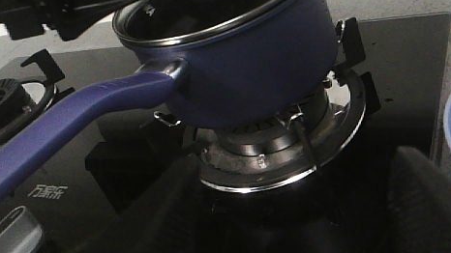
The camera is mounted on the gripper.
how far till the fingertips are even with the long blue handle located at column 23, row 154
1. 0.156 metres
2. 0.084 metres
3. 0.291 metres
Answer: 2. 0.084 metres
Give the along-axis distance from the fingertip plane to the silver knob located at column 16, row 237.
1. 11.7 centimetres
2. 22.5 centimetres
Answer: 2. 22.5 centimetres
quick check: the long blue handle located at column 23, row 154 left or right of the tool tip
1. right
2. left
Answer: 2. left
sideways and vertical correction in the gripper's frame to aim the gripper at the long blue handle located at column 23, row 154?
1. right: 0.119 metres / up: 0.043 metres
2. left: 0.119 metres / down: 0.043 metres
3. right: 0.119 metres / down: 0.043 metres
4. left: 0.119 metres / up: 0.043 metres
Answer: 2. left: 0.119 metres / down: 0.043 metres
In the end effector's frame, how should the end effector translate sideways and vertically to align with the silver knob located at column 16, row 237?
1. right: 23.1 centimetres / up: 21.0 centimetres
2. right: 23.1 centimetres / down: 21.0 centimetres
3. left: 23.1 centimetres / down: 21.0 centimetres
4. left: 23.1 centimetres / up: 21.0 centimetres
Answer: 3. left: 23.1 centimetres / down: 21.0 centimetres
